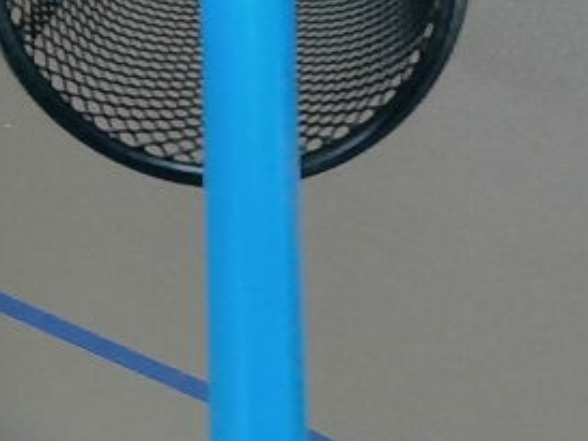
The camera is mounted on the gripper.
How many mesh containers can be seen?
There is one mesh container in view.
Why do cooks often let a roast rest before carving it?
Resting helps the meat hold on to its juices, so less runs out when it is cut.
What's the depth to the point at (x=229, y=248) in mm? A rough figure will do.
136 mm
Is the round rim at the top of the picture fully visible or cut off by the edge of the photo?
It is cut off by the top edge of the photo, so only its lower part shows.
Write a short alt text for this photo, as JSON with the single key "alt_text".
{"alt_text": "A bright blue bar in front of a round black mesh container on a grey surface, with a darker blue line running across the surface."}
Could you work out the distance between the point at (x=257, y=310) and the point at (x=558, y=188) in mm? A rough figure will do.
189 mm
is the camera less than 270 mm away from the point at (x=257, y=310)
yes
